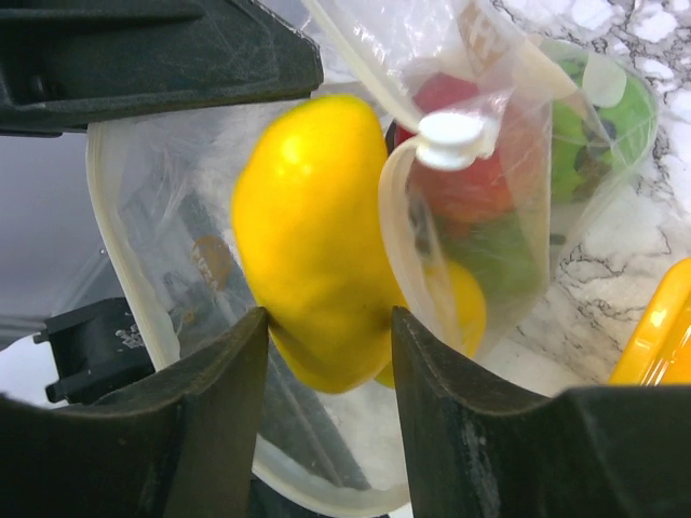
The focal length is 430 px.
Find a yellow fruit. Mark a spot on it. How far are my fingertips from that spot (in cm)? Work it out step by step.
Where the fingertips would meet: at (331, 317), depth ≈ 14.9 cm
Yellow fruit: at (306, 205), depth ≈ 11.9 cm
Ahead = object depth - fingertip depth = 11.9 - 14.9 = -3.0 cm
Right of the fingertips ≈ -0.6 cm
Down from the fingertips ≈ -3.5 cm
Distance = √(ahead² + right² + down²) = √((-3.0)² + (-0.6)² + (-3.5)²) = 4.6 cm
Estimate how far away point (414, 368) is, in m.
0.098
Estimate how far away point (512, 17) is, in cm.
33.3
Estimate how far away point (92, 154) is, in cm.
13.1
